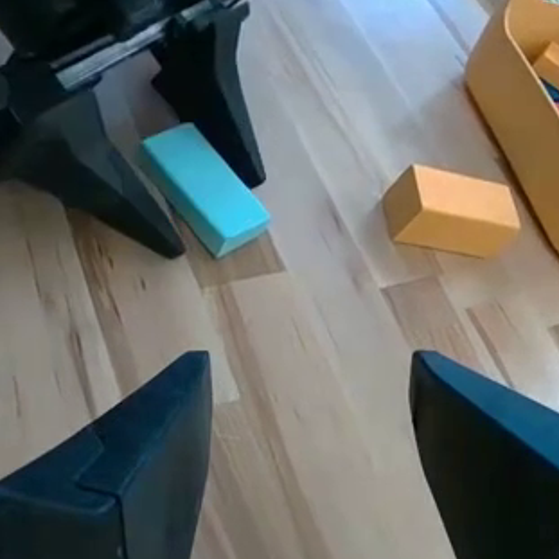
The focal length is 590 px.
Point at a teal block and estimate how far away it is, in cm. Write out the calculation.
Pixel: (225, 216)
Opposite edges: (159, 135), (247, 242)
Span in the image = √((247 - 159)² + (242 - 135)²) = 139 px
Real span ≈ 6.3 cm
Distance from the camera = focal length × real span / span in the image = 590 × 6.3 / 139 = 26.7 cm
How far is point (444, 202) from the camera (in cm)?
28.5
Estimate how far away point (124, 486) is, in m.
0.061
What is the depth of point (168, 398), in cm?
8.5
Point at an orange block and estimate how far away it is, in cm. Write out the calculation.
Pixel: (450, 211)
Opposite edges: (383, 198), (517, 225)
Span in the image = √((517 - 383)² + (225 - 198)²) = 137 px
Real span ≈ 6.8 cm
Distance from the camera = focal length × real span / span in the image = 590 × 6.8 / 137 = 29.3 cm
